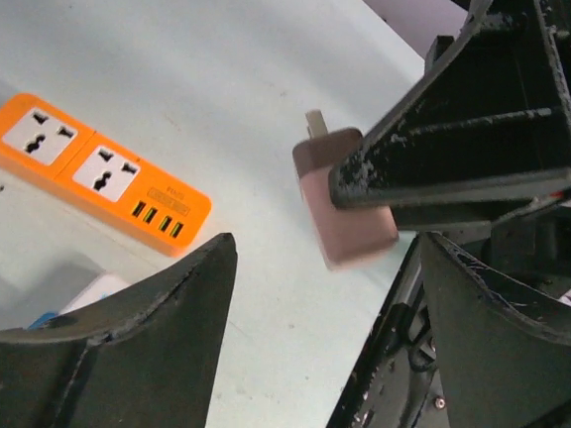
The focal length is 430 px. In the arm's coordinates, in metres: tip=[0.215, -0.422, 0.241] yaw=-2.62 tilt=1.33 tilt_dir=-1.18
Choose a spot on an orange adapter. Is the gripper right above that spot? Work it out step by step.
Orange adapter: pixel (53, 151)
Where the gripper would land: (328, 241)
Offset right in the picture ≈ -0.115 m
Offset up in the picture ≈ 0.102 m
Picture right, in the arm's axes = (cos(yaw), sin(yaw)) = (cos(-2.62), sin(-2.62)) = (-0.867, -0.498)
Picture up, in the arm's axes = (-sin(yaw), cos(yaw)) = (0.498, -0.867)
Move = offset right · picture right + offset up · picture up = -0.115 · (-0.867, -0.498) + 0.102 · (0.498, -0.867) = (0.151, -0.031) m
New position = tip + move = (0.215, -0.422) + (0.151, -0.031) = (0.366, -0.453) m
Length of the move = √(0.151² + (-0.031)²) = 0.154 m
Lined up (within 0.02 m)? 0.154 ≥ 0.02, so no
